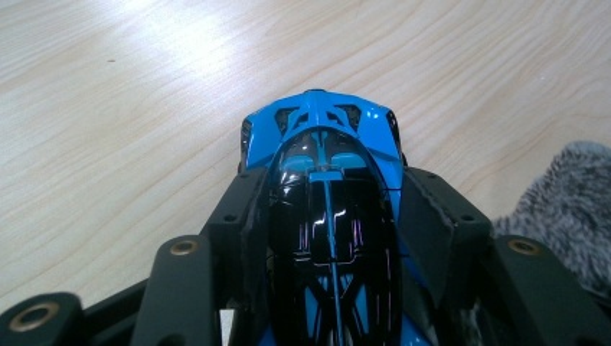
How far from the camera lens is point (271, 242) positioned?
0.087 meters

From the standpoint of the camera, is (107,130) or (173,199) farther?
(107,130)

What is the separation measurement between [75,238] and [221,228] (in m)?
0.105

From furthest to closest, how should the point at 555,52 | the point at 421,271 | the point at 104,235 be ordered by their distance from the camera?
1. the point at 555,52
2. the point at 104,235
3. the point at 421,271

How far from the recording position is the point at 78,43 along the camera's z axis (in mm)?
204

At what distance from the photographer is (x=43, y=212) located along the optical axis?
14.1 cm

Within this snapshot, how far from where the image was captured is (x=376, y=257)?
8.3 cm

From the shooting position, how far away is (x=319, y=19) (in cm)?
21.3

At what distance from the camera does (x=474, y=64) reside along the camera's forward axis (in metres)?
0.188

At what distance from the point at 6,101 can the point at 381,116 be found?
208 mm

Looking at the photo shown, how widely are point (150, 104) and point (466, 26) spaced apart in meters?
0.205

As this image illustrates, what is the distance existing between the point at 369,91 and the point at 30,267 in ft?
0.586

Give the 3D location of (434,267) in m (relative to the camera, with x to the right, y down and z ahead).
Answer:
(0.031, 0.023, 0.075)

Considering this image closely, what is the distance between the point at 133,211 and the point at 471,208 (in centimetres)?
13.5

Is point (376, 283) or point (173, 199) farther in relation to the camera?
point (173, 199)

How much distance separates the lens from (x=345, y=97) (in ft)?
0.459

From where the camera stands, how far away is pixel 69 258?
0.130 meters

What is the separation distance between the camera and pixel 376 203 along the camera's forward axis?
0.301 ft

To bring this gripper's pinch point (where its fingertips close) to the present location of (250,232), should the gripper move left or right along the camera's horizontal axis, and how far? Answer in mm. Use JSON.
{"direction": "left", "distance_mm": 22}

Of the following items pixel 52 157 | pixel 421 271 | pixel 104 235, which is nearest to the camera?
pixel 421 271

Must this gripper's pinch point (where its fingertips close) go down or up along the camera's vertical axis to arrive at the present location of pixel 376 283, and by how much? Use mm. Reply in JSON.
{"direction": "down", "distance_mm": 21}

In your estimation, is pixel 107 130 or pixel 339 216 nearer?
pixel 339 216

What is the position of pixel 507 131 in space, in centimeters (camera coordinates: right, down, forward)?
(10.5, -2.1, 16.1)

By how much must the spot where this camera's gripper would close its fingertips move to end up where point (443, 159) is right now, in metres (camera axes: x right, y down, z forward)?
(0.057, -0.014, 0.039)

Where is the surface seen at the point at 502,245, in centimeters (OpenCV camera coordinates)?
(4.1, 1.5, 6.5)

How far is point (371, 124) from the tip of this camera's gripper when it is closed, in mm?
32

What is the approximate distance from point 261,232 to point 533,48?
214 millimetres
